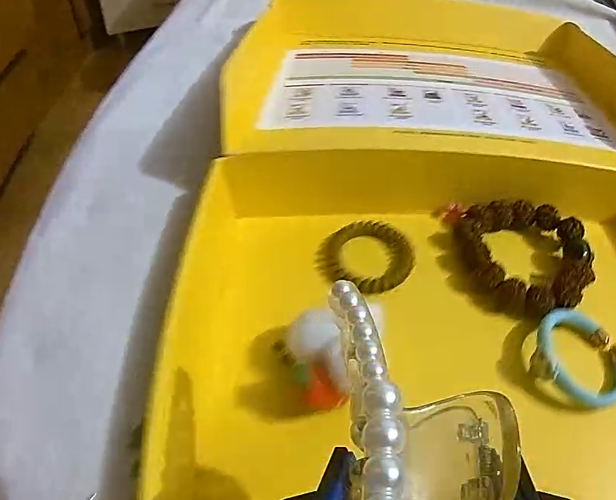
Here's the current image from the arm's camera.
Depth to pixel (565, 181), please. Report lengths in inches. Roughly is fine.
11in from the camera.
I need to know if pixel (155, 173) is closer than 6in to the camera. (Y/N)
N
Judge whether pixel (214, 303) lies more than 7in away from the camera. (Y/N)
Y
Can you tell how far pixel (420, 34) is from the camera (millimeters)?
I'd say 452mm.
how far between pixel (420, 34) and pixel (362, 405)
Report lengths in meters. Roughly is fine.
My estimate is 0.45m.
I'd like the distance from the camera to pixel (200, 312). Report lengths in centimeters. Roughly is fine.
About 25cm.
